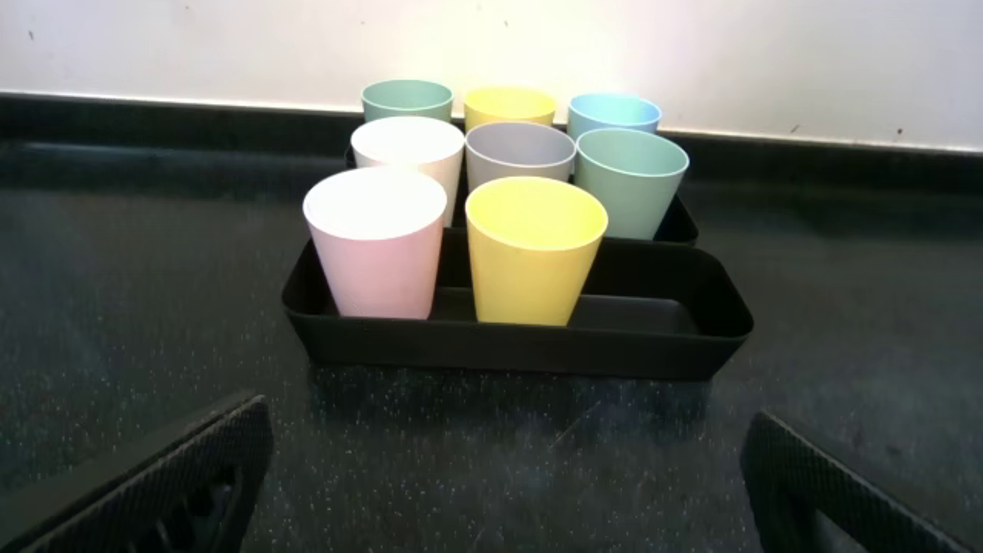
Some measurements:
### will need to grip the pink cup at <374, 208>, how wide is it
Measure in cm. A rough figure will do. Just the number.
6

### How far is the grey cup at <516, 148> from me, looking through this camera (cm)? A rough figure will do. Just the number.
37

### Which is nearer in depth, the white cup at <410, 143> or the black tray at <639, 337>?
black tray

### Between the pink cup at <374, 208> and the grey cup at <516, 148>, how far is it (cm)? A rough figure will do. Just the number.
13

